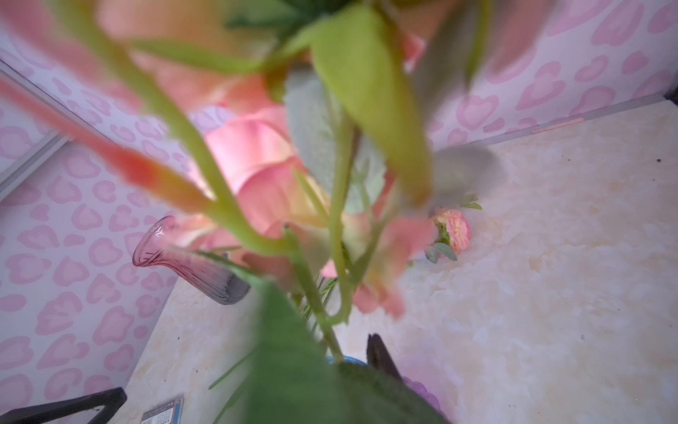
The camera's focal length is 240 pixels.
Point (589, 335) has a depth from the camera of 0.279 metres.
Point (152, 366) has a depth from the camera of 0.569 metres.
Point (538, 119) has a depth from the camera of 0.465 metres.
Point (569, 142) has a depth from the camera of 0.410 metres.
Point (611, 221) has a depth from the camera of 0.327 metres.
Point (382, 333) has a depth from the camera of 0.381 metres.
